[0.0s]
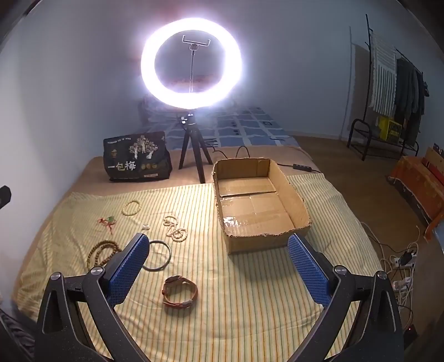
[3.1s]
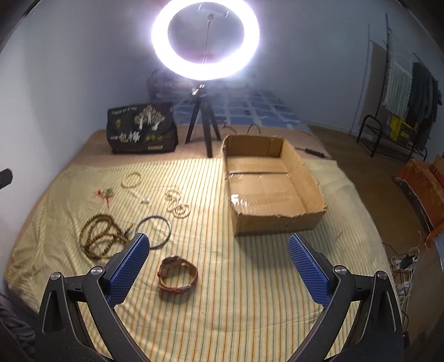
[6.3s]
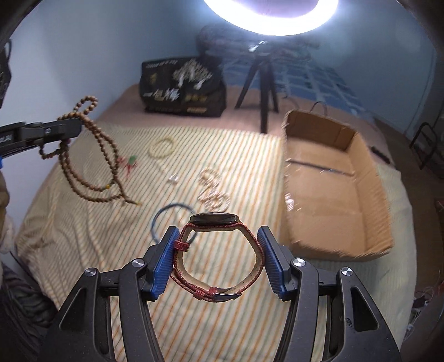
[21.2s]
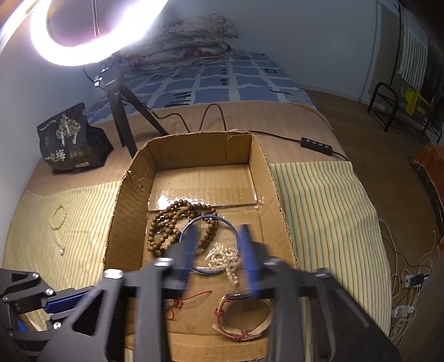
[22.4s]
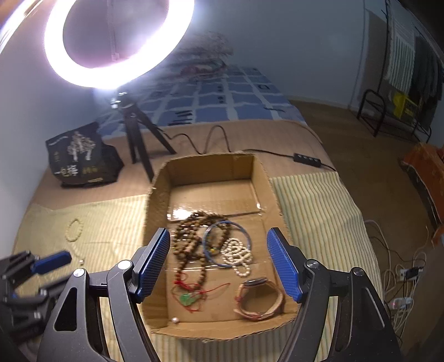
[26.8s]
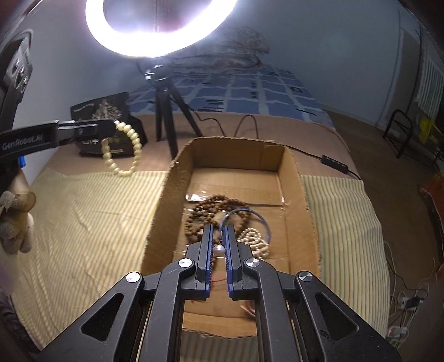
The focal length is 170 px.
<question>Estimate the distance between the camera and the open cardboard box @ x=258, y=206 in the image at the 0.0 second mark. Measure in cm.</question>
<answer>40.2cm</answer>
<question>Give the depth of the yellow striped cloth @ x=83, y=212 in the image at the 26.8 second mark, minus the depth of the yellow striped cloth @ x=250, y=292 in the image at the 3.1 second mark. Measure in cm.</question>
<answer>5.0cm</answer>
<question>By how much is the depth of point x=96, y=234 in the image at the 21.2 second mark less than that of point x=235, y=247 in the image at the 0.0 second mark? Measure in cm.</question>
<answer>7.0cm</answer>
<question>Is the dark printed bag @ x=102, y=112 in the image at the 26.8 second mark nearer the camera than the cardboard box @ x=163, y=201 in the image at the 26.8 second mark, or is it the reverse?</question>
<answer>the cardboard box</answer>
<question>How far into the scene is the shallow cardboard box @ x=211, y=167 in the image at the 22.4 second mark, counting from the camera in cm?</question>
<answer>30.1cm</answer>
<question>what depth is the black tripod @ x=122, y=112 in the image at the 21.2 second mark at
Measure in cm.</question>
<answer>23.5cm</answer>
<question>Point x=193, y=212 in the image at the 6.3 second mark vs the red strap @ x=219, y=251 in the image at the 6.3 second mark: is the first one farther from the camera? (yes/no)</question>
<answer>yes</answer>
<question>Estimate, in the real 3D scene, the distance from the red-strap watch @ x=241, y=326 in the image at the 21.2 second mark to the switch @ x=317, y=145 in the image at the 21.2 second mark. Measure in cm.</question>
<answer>31.8cm</answer>
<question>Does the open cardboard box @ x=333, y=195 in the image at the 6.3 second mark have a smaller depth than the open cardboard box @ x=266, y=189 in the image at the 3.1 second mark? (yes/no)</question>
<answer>yes</answer>
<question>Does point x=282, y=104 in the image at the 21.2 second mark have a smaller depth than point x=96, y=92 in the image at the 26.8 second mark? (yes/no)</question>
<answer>yes</answer>
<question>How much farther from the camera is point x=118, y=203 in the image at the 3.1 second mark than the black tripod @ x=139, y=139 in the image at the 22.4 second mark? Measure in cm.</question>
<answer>4.4cm</answer>
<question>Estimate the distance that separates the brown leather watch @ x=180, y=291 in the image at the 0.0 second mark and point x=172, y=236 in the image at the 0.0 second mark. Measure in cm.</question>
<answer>12.1cm</answer>
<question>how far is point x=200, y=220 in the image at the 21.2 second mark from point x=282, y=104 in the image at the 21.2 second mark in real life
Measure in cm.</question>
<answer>38.5cm</answer>
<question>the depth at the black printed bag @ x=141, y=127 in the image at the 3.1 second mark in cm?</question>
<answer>45.2cm</answer>
